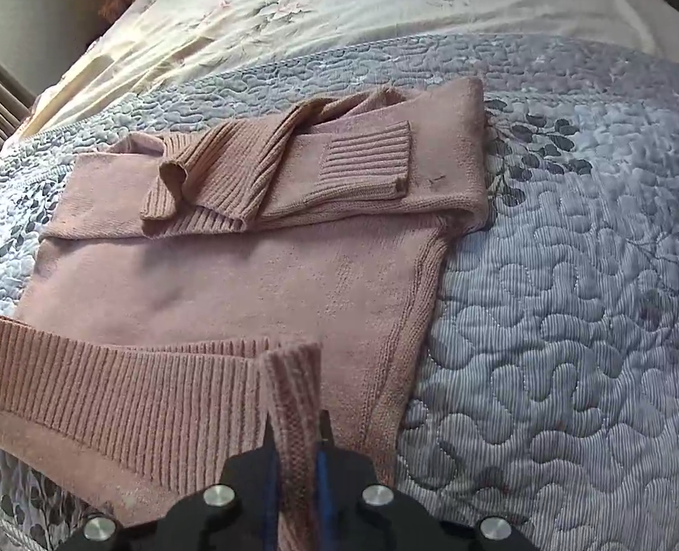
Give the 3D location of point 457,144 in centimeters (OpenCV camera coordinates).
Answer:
(9.0, -10.1, 27.0)

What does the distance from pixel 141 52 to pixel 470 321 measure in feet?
2.954

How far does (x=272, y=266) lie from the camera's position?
11.30 inches

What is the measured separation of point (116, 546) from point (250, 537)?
0.028 meters

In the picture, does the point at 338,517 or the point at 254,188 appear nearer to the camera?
the point at 338,517

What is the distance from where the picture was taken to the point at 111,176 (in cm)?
41.5

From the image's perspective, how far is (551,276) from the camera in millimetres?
213

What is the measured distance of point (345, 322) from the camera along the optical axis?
234mm

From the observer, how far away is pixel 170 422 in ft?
0.508

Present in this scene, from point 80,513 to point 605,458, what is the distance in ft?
1.183

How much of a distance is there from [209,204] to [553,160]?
295mm

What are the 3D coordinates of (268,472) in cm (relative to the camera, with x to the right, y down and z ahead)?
(-1.6, 4.7, 8.3)

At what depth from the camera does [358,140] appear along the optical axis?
12.59 inches

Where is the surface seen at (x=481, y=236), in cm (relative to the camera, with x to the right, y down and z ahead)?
(9.7, -2.8, 25.0)

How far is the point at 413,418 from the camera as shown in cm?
19.3

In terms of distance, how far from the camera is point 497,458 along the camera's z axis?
0.556 ft

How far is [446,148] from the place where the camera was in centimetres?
27.5

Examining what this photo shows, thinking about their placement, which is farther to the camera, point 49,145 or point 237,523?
point 49,145

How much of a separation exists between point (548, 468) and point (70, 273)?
1.489ft

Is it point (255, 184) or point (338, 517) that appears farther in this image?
point (255, 184)

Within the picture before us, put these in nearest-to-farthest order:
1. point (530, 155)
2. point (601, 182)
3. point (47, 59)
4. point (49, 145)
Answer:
point (601, 182) < point (530, 155) < point (49, 145) < point (47, 59)

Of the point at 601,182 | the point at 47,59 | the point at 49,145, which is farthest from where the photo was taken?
the point at 47,59

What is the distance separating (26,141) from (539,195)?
92.9 centimetres
